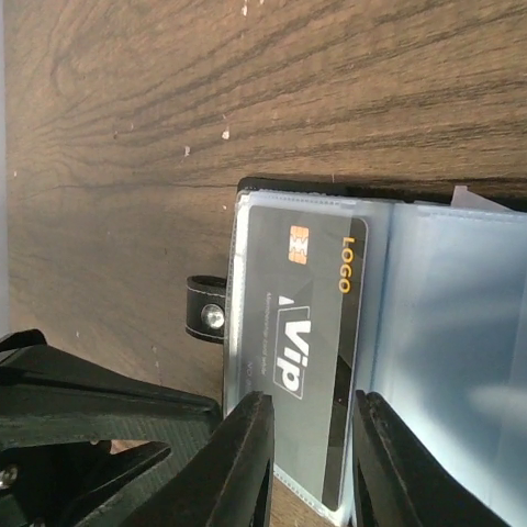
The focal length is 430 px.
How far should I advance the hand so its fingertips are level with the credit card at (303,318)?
The credit card at (303,318): 3.8 cm.
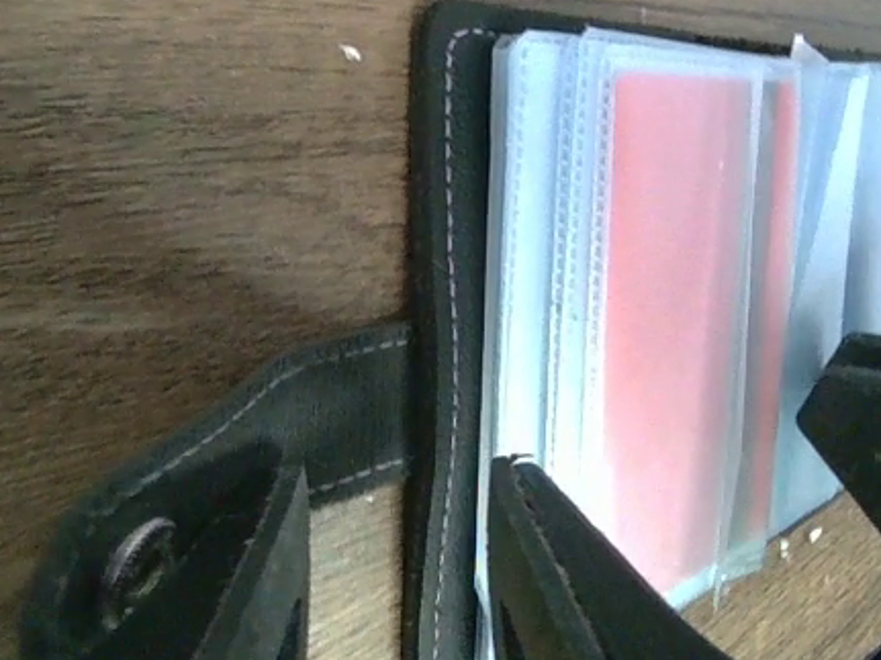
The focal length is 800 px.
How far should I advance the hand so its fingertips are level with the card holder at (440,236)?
The card holder at (440,236): 2.2 cm.
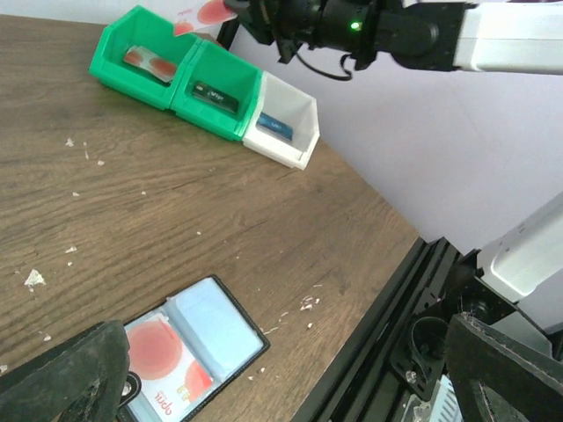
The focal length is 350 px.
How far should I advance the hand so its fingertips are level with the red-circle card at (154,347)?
The red-circle card at (154,347): 16.0 cm.
